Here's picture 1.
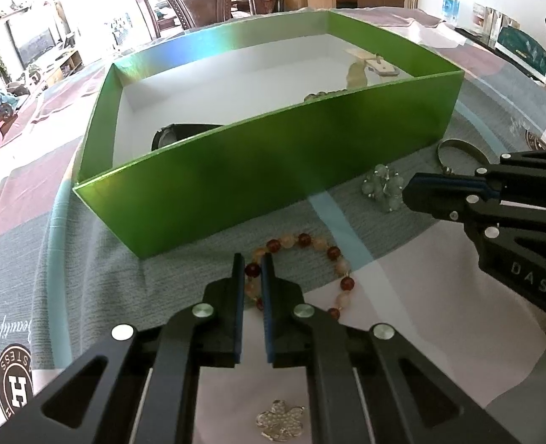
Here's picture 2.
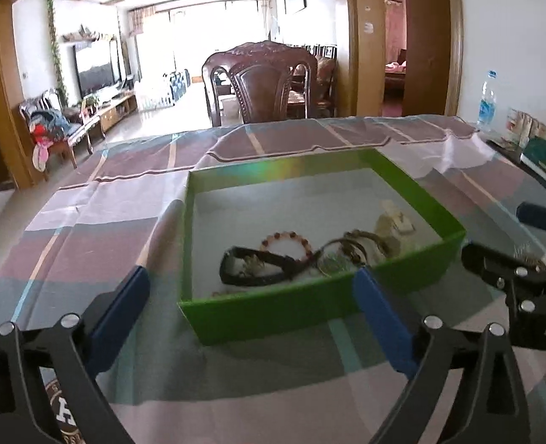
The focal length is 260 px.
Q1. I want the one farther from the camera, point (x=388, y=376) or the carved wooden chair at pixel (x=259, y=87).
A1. carved wooden chair at pixel (x=259, y=87)

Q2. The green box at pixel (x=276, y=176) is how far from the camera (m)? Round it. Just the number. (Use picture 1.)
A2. 0.14

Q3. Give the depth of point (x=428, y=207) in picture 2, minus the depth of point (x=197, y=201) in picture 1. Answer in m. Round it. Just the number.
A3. 0.14

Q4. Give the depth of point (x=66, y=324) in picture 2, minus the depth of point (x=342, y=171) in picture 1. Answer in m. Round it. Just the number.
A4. -0.10

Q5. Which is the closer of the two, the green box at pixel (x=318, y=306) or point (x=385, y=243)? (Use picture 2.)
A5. green box at pixel (x=318, y=306)

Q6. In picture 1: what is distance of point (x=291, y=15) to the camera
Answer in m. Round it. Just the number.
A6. 0.23

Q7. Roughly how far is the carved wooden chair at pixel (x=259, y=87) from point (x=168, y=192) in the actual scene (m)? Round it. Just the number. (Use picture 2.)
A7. 0.67

